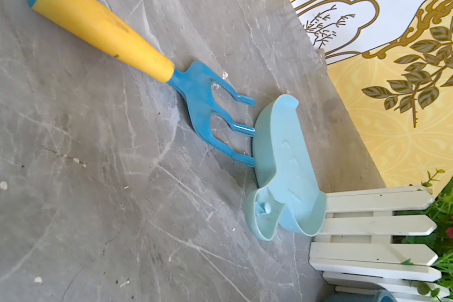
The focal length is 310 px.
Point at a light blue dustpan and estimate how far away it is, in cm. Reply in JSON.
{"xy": [274, 202], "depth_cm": 27.6}
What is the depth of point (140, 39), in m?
0.215
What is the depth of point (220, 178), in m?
0.283
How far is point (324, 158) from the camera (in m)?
0.448
